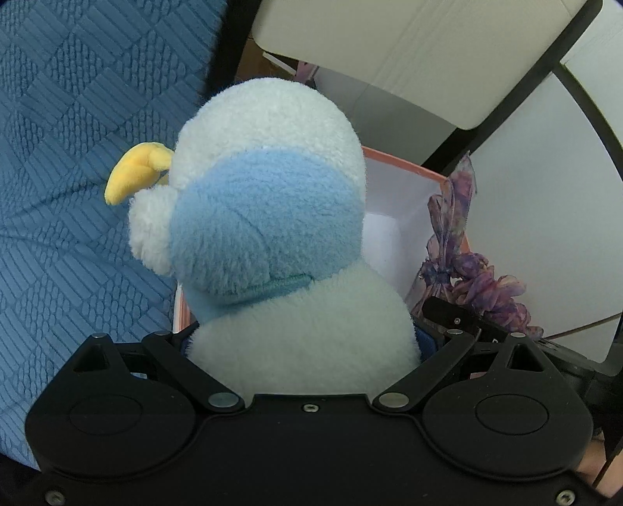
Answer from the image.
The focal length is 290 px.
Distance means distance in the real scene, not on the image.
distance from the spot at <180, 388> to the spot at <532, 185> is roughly 48.9cm
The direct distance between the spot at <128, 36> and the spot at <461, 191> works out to 31.9cm.
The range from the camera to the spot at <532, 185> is 35.1cm.
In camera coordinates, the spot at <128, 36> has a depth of 16.6cm.
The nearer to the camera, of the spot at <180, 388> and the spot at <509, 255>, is the spot at <180, 388>.
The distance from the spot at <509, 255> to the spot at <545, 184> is 12.8cm.
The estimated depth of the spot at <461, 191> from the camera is 19.7cm.
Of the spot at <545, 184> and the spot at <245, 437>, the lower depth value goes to the spot at <245, 437>.
